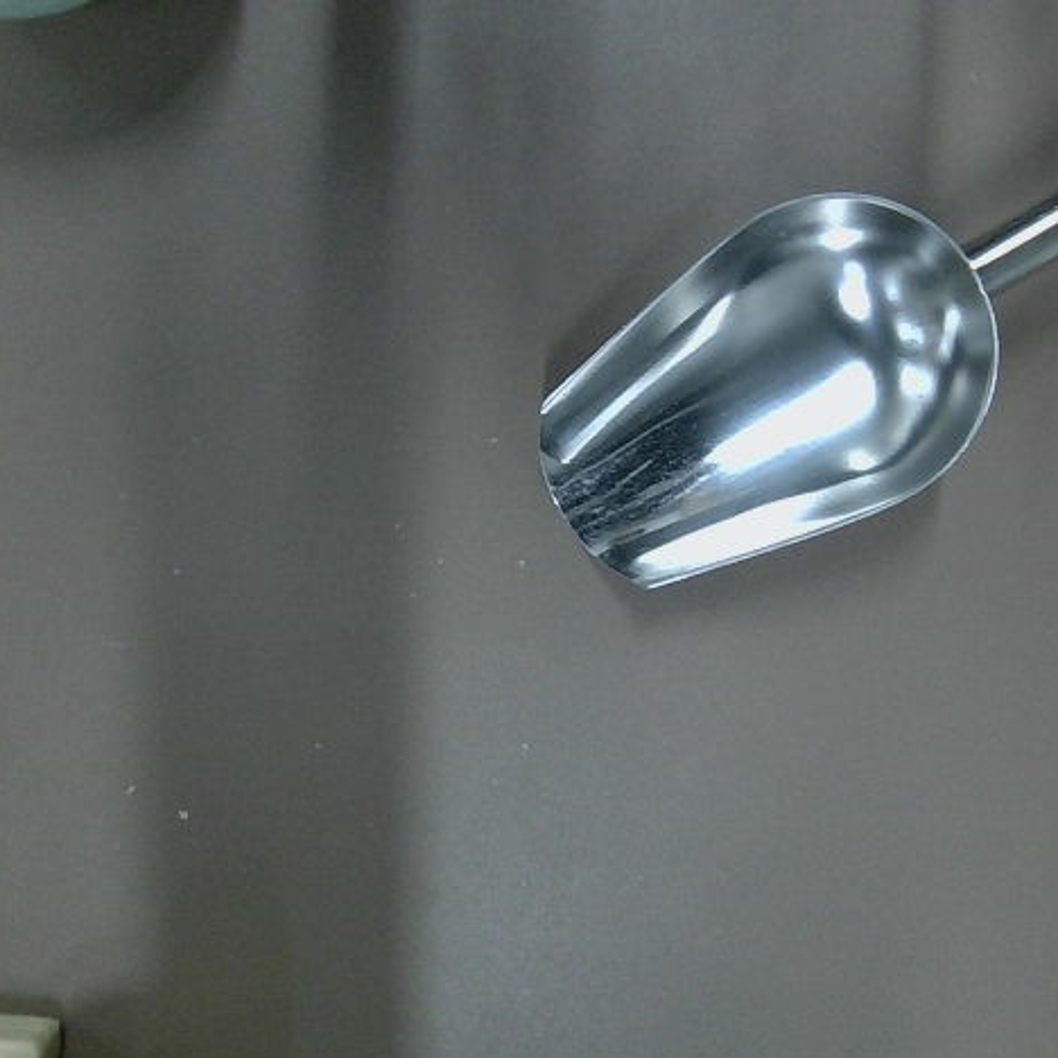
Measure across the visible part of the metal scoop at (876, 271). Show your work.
Real size ≈ 8.4 cm
Edge pixels: (815, 198), (989, 405)
Size in the image = √((989 - 815)² + (405 - 198)²) = 270 px
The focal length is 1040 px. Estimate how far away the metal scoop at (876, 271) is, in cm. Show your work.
Distance from the camera = focal length × real size / size in the image = 1040 × 8.4 / 270 = 32.4 cm
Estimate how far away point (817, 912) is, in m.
0.373
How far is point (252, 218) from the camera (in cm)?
34.8
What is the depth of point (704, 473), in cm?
33.9
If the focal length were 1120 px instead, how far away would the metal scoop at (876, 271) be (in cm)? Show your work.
Distance from the camera = focal length × real size / size in the image = 1120 × 8.4 / 270 = 34.8 cm
